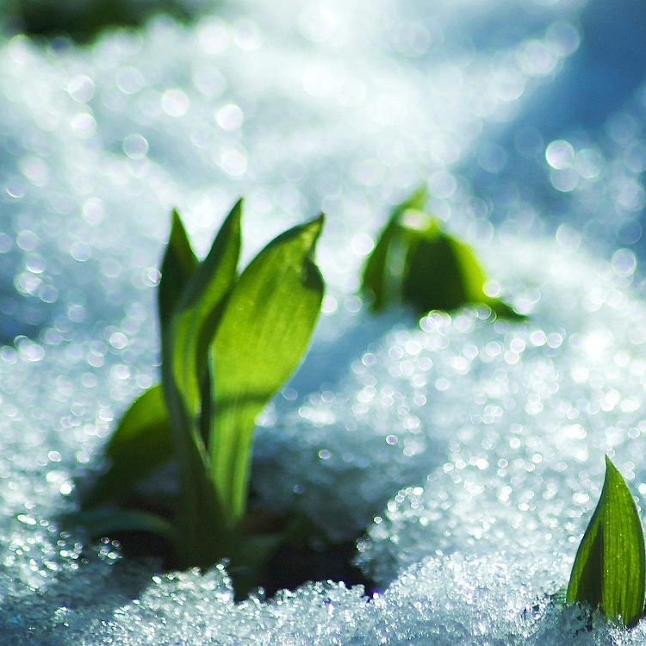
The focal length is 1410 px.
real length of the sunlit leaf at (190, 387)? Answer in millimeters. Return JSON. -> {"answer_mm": 80}
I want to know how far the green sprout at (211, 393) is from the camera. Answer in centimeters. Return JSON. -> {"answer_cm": 31.2}
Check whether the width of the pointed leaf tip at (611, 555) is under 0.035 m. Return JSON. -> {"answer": true}
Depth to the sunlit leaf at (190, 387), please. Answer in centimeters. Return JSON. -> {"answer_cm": 31.1}
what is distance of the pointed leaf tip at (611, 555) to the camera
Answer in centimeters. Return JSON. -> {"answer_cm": 29.1}
